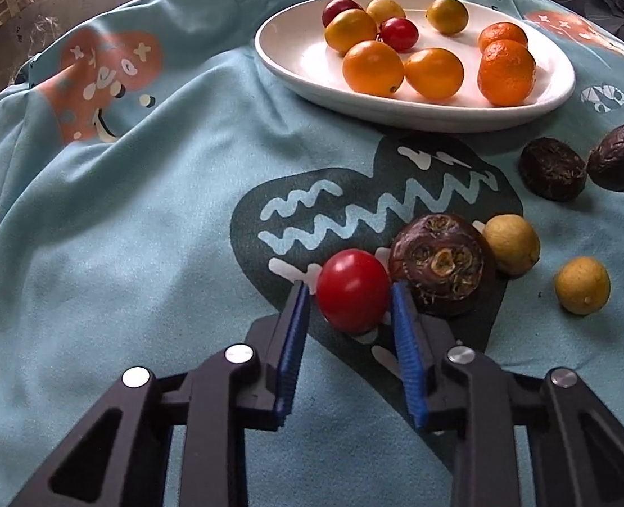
### Say which is more distant from the camera: the blue patterned cloth at (123, 237) or the red cherry tomato at (353, 288).
blue patterned cloth

### Which of the spot at pixel (145, 28) and the dark brown wrinkled fruit at (442, 263) is at the front, depth-wise?
dark brown wrinkled fruit at (442, 263)

### From the camera's point of view, is the spot at pixel (460, 410) more than 3 centimeters away? Reply YES or NO.
YES

### Which sits in front relative to the camera, the spot at pixel (89, 62) or the spot at pixel (362, 231)?
spot at pixel (362, 231)

### camera to the spot at pixel (222, 209) distance pls
Measure in centimetres. Leave out the unit.
16.7

